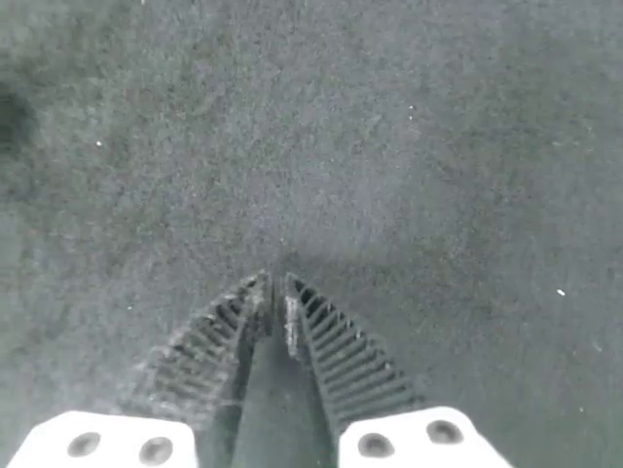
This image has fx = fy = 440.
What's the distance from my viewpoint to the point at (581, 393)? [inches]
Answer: Roughly 5.9 inches.
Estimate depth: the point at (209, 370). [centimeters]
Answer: Roughly 8.8 centimeters.
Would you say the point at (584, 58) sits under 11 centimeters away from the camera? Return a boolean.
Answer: False
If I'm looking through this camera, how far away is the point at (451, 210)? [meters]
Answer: Roughly 0.145 meters.
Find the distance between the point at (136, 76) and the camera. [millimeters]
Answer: Roughly 133 millimeters.
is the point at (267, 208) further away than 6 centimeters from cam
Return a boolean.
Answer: True
